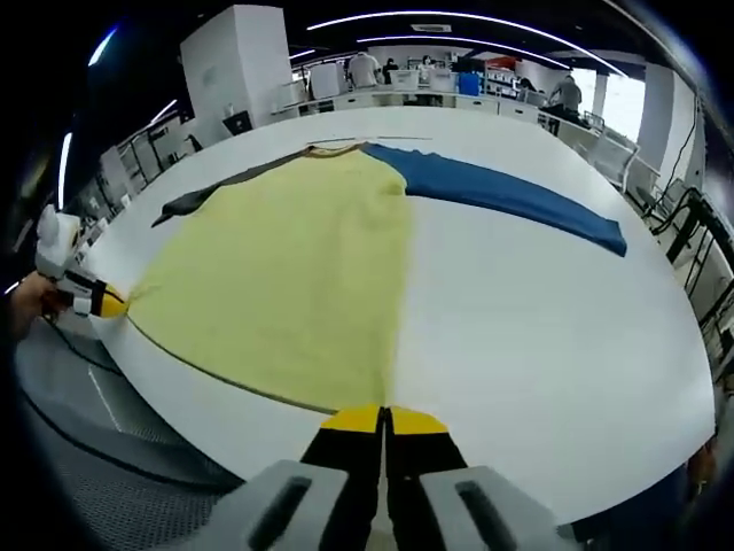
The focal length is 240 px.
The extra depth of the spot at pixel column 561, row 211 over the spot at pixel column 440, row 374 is 9.9 centimetres.
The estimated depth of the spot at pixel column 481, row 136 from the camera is 45.6 centimetres.
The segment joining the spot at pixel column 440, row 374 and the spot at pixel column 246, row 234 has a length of 24.9 centimetres.
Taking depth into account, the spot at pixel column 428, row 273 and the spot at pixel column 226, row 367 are 16.9 centimetres apart.
